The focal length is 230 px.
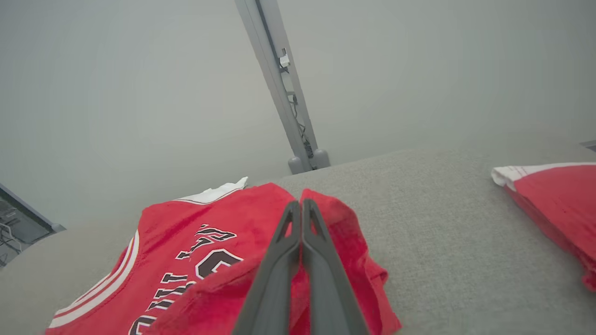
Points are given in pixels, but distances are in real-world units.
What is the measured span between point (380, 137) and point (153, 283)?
55.8 cm

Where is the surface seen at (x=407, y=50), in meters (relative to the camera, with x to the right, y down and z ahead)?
(0.229, -0.243, 0.473)

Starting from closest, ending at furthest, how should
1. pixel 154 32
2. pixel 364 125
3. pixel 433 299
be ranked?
pixel 433 299 → pixel 154 32 → pixel 364 125

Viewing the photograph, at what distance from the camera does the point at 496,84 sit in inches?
19.42

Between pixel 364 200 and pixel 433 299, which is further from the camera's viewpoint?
pixel 364 200

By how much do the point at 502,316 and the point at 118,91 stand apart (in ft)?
2.430

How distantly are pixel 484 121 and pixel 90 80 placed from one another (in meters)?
0.945

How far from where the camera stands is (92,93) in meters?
0.536

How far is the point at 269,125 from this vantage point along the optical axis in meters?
0.591

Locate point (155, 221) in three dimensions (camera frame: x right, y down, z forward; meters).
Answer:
(-0.196, 0.076, 0.316)

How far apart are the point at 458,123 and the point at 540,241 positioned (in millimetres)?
466

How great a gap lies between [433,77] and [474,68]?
0.272 feet

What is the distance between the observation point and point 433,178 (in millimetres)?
266

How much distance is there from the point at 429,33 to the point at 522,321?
0.495 meters

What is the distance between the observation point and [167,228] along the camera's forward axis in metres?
0.307

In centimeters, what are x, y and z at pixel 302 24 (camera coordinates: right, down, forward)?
(1.0, -29.0, 46.1)

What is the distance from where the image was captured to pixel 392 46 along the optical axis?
1.542ft

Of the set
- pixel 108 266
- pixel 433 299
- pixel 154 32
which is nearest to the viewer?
pixel 433 299

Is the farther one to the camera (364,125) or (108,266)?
(364,125)

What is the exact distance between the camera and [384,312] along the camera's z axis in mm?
144

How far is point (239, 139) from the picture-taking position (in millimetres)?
616

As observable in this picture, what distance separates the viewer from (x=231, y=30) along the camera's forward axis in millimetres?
464
